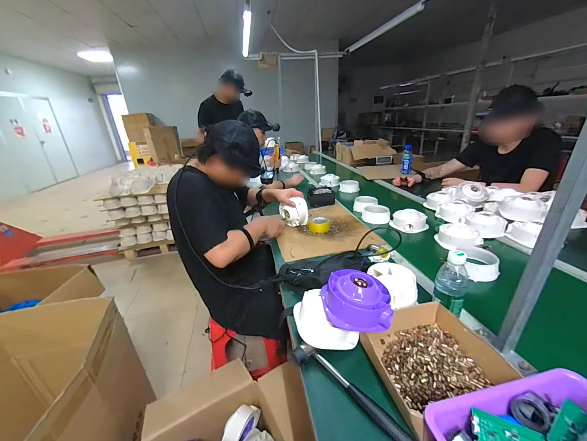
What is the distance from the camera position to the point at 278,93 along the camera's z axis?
8.513ft

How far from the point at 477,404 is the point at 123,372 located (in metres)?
0.944

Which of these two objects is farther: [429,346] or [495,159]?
[495,159]

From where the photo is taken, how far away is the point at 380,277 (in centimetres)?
63.7

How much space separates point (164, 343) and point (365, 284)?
1431 mm

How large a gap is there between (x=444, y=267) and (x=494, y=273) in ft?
1.015

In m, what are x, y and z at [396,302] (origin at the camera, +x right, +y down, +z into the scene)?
(0.236, 0.186, 0.565)

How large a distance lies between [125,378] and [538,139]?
6.825ft

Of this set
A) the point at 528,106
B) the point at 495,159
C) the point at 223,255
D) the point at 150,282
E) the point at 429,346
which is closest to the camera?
the point at 429,346

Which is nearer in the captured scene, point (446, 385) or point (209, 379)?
point (446, 385)

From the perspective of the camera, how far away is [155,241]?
230.8cm

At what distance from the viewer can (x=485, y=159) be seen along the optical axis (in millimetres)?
1529

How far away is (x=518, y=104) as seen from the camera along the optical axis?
48.24 inches

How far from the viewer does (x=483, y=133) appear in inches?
53.88

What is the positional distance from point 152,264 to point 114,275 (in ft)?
0.869

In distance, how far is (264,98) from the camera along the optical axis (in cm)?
260.6

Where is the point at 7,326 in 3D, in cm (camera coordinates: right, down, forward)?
(-92.1, 34.2, 79.6)

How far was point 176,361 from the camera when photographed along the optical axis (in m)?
1.328

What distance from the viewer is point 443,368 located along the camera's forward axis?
458 mm

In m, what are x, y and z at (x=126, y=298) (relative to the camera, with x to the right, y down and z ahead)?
(-1.196, 0.556, 1.767)

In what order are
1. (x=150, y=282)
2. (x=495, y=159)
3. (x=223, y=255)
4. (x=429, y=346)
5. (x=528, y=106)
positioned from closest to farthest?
(x=429, y=346) → (x=223, y=255) → (x=528, y=106) → (x=495, y=159) → (x=150, y=282)

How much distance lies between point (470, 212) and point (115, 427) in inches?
57.14

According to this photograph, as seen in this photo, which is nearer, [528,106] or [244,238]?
[244,238]
